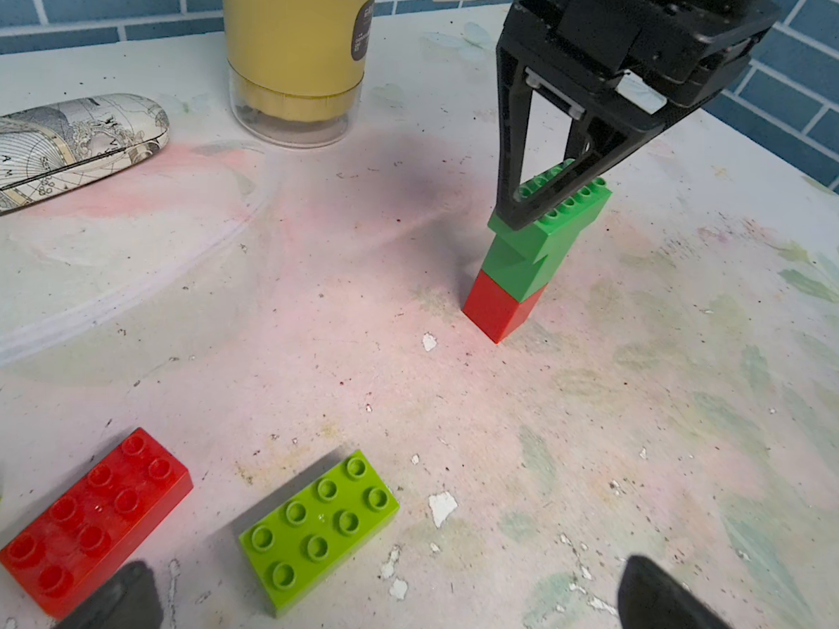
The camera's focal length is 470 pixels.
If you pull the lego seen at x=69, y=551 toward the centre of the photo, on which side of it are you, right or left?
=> right
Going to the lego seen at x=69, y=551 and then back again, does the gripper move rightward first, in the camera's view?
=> no
